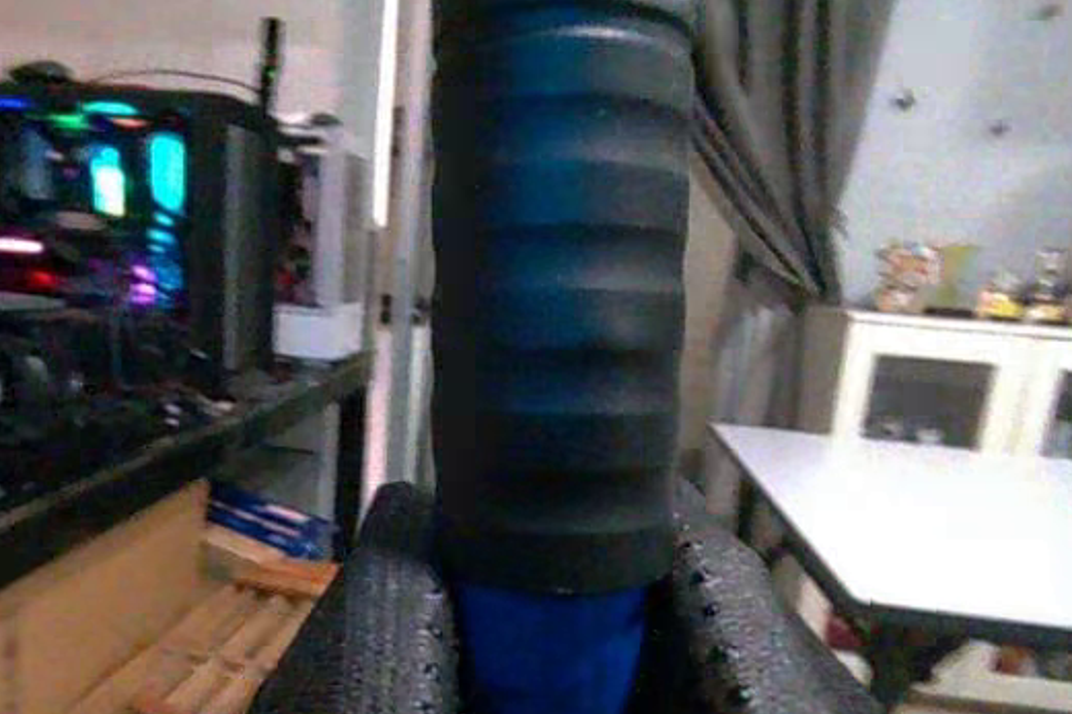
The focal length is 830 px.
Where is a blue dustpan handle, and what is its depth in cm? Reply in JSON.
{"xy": [550, 264], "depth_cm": 6.5}
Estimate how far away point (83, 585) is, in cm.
87.1
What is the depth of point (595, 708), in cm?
7.1
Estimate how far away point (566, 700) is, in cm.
7.0
